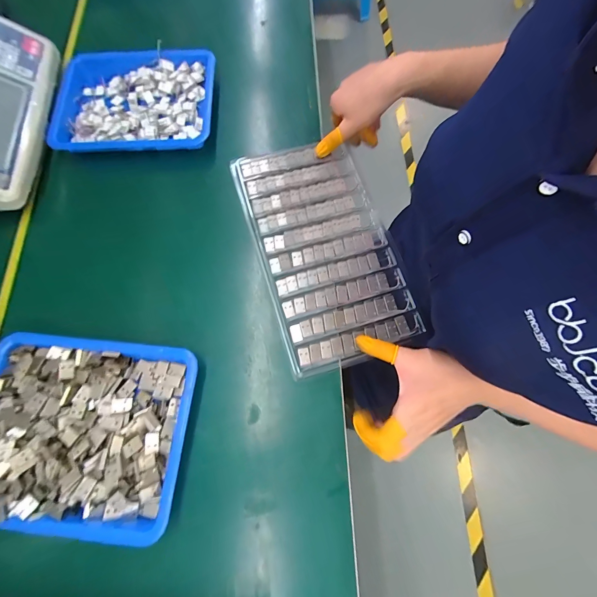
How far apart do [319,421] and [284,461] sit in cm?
5.3

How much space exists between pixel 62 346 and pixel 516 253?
416 mm

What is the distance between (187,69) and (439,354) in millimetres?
517

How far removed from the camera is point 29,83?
0.406 m

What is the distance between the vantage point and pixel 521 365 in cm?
24.0

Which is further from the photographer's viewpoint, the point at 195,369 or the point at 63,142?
the point at 63,142

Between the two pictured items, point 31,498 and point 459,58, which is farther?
point 459,58

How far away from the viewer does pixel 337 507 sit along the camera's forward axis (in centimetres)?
28.9

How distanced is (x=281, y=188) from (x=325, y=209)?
2.52 inches

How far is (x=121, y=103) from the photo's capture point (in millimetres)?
433

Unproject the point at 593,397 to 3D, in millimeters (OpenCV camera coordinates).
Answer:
(174, 59, 176)

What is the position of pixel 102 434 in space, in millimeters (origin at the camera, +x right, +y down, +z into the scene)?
(-192, 133, 291)

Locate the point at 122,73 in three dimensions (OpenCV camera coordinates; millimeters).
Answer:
(-263, -336, 444)

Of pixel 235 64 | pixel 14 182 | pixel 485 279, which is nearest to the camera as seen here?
pixel 485 279

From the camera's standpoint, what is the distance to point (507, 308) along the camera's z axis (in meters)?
0.200

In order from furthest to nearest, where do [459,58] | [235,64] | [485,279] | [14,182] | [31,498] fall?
[235,64], [14,182], [459,58], [31,498], [485,279]

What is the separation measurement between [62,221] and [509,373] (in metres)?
0.595

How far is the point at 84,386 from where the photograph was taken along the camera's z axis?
1.001 feet

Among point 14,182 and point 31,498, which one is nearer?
point 31,498

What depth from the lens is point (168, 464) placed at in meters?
0.286

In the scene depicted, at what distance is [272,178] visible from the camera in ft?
1.271

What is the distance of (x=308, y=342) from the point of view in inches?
12.85

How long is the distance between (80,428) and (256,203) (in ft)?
1.010
